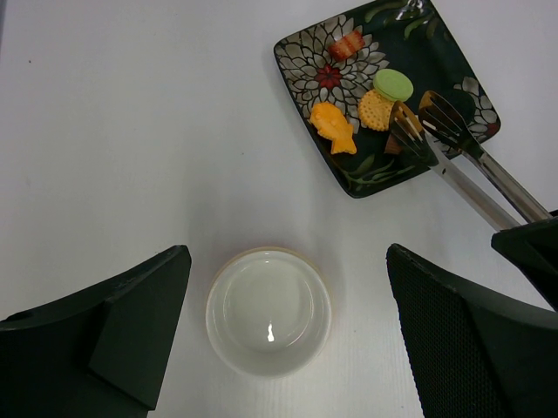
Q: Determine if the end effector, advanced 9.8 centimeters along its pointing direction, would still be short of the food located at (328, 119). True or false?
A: True.
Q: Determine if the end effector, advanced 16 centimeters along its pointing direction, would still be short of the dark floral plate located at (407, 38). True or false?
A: True.
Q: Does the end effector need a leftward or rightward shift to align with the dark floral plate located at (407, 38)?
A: right
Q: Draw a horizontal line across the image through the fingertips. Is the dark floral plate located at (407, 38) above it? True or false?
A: True.
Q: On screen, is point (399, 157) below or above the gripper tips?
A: Above.
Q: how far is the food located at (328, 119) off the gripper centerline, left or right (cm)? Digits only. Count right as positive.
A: 4.2
